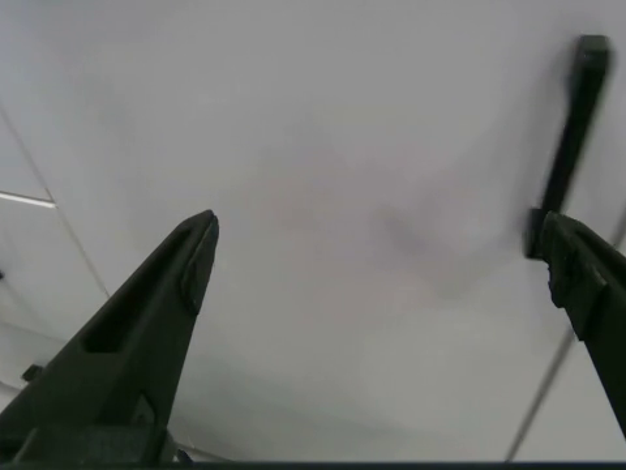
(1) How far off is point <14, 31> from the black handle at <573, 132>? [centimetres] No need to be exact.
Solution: Approximately 30 centimetres.
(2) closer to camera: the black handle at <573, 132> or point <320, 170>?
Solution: The black handle at <573, 132>.
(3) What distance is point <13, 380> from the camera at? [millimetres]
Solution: Approximately 762 millimetres.
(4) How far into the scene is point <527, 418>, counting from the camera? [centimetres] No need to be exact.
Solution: Approximately 31 centimetres.
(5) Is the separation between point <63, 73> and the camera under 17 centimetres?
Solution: No.
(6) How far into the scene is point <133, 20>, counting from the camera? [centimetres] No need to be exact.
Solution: Approximately 23 centimetres.
